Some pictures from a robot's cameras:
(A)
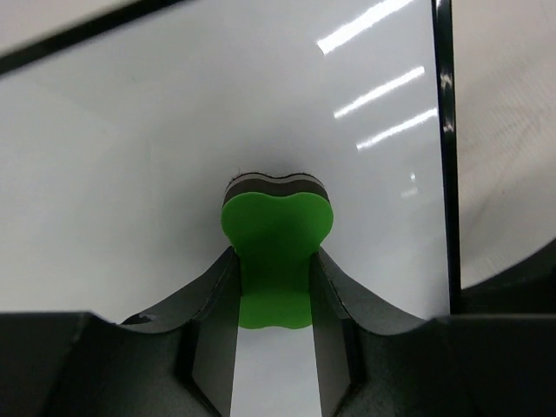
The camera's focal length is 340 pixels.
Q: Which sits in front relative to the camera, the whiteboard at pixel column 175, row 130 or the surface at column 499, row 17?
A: the whiteboard at pixel column 175, row 130
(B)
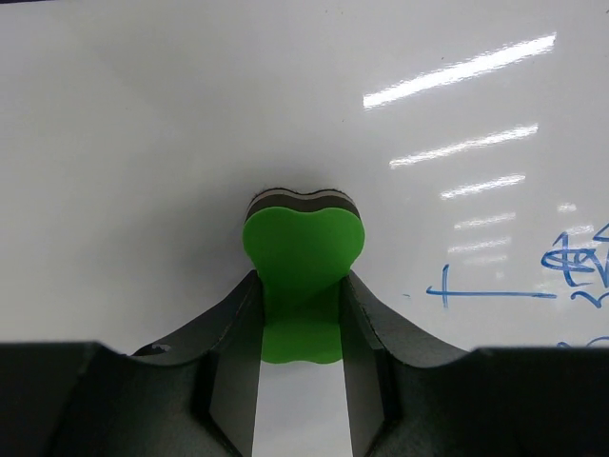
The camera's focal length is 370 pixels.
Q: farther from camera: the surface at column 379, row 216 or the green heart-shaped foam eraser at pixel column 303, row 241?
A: the surface at column 379, row 216
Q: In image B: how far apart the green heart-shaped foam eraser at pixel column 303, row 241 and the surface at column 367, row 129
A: approximately 0.044 meters
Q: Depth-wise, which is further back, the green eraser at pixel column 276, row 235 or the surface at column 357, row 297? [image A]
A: the green eraser at pixel column 276, row 235
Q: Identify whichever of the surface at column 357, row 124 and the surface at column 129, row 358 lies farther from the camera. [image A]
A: the surface at column 357, row 124
